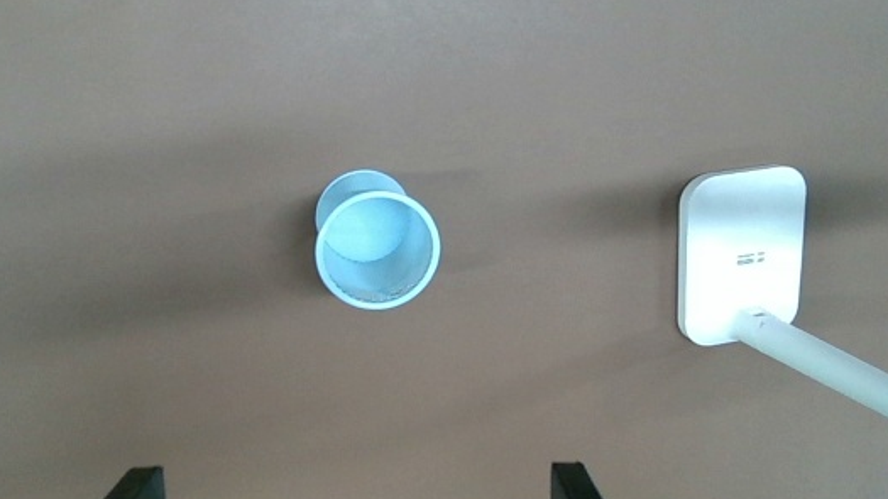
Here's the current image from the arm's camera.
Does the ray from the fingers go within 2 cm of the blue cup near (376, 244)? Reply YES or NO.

YES

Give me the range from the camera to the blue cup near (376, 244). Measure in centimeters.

56.1 cm

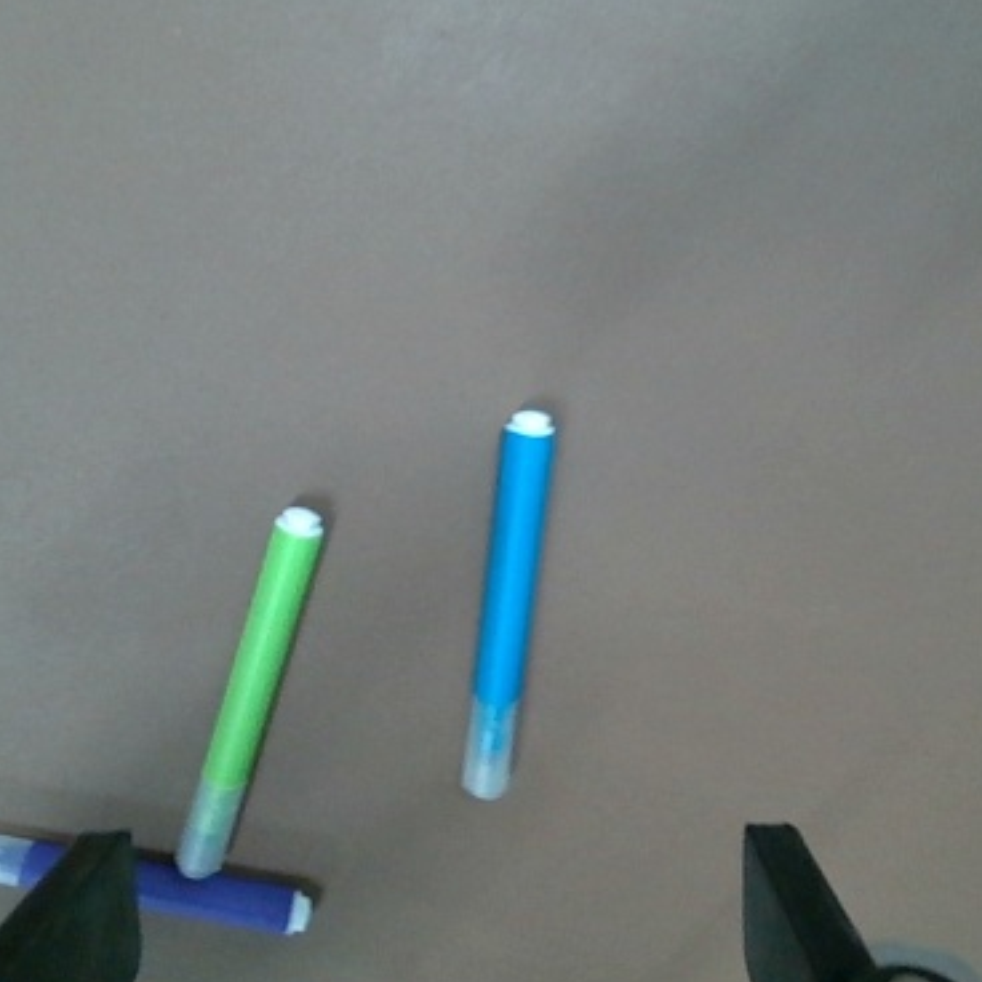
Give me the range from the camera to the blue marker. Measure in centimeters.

33.7 cm

